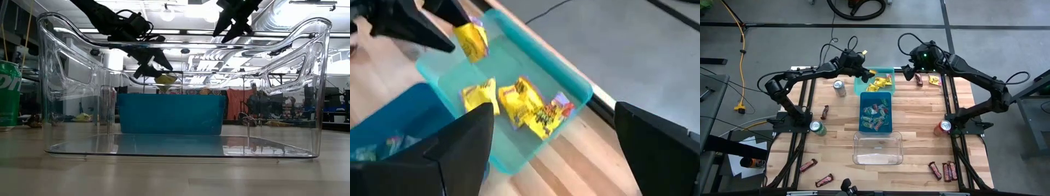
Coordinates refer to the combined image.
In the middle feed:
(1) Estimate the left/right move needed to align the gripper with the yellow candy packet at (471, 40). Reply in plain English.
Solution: The lateral offset of the yellow candy packet at (471, 40) from the gripper fingertips is 9.0 cm left.
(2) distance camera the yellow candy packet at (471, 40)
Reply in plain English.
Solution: The camera sees the yellow candy packet at (471, 40) at a depth of 29.4 cm.
